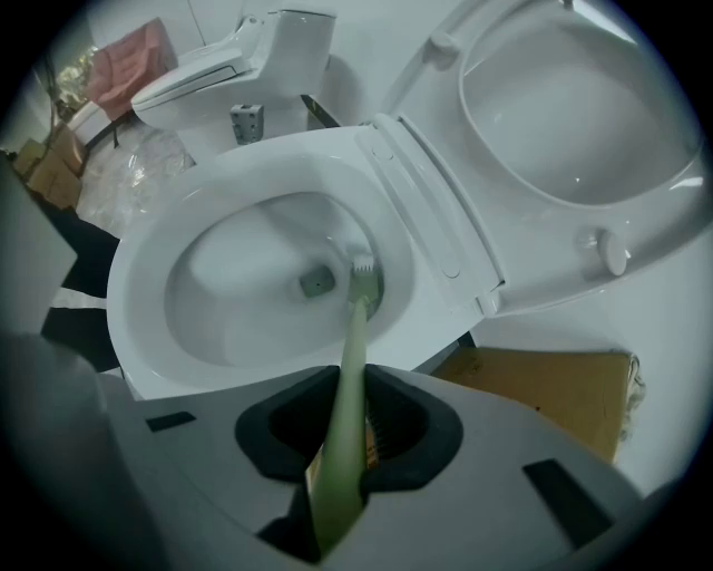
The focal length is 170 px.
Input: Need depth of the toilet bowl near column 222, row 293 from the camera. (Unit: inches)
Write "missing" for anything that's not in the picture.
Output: 10.7
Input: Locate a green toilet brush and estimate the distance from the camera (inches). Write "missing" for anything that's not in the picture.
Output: column 352, row 346, 4.7 in
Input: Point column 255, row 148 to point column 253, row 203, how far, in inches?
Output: 3.2
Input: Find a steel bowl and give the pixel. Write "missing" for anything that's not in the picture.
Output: missing
